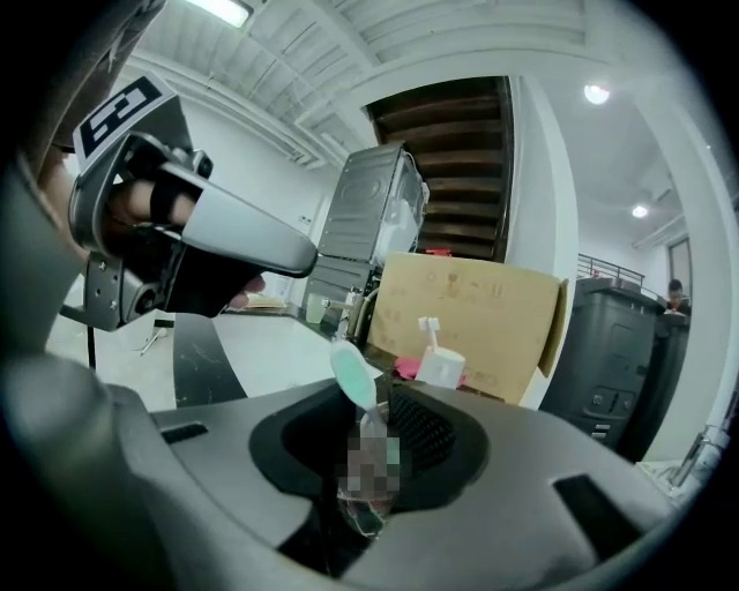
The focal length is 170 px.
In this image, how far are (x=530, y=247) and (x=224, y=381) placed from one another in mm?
1307

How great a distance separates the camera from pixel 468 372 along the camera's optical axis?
0.411 metres

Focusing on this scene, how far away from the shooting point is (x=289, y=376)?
268 mm

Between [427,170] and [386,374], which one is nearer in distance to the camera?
[386,374]

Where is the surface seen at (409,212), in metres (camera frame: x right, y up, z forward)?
(0.240, 0.505, 1.019)

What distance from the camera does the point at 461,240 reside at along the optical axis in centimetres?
194.7

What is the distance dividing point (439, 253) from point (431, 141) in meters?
1.352

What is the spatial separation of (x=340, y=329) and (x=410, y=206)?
35.97 inches

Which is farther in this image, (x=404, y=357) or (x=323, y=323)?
(x=323, y=323)

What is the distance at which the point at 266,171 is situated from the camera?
1.825 metres

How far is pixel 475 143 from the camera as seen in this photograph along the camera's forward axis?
110.7 cm

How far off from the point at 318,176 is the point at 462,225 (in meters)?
2.256

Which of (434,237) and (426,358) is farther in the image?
(434,237)

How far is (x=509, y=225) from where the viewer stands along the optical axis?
5.527 ft

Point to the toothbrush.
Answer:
[352, 375]

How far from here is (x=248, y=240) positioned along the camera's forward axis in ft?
0.244

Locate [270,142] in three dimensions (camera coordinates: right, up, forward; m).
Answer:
(-1.293, 1.955, 1.641)

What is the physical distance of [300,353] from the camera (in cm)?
36.9
